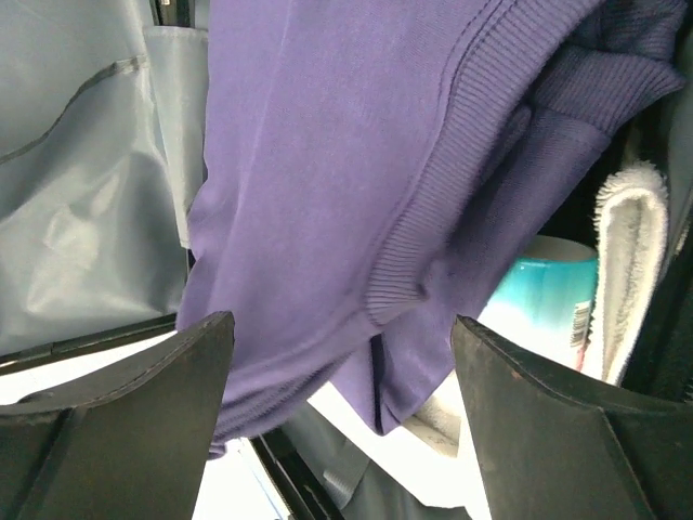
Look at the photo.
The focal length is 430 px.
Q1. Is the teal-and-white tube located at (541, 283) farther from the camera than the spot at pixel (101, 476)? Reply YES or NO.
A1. YES

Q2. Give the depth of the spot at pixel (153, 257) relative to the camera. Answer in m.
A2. 0.566 meters

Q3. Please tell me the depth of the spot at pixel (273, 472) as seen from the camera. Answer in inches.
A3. 11.6 inches

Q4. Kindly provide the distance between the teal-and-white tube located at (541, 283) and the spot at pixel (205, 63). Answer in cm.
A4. 34.8 centimeters

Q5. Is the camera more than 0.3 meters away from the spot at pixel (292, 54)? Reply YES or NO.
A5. NO

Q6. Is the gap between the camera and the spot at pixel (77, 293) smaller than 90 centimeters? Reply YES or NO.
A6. YES

